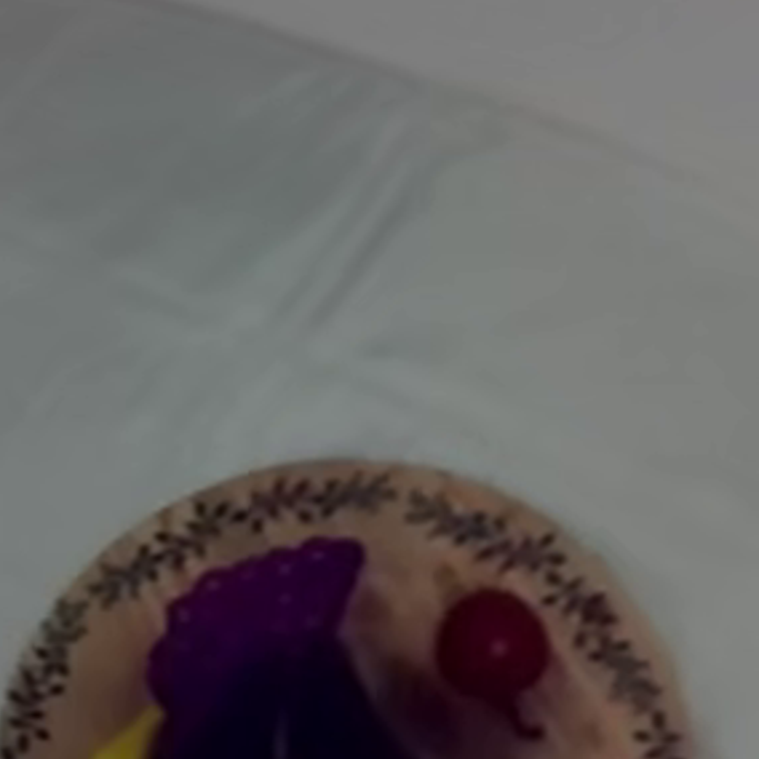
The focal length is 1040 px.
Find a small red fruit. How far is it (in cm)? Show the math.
Position in the image: (493, 653)
Edges: (476, 697), (533, 616)
Apparent span = √((533 − 476)² + (697 − 616)²) = 99 px
Physical span ≈ 4.0 cm
Depth = focal length × physical span / apparent span = 1040 × 4.0 / 99 = 42.0 cm
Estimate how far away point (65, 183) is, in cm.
60.4
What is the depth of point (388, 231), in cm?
56.5
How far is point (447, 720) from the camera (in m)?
0.438
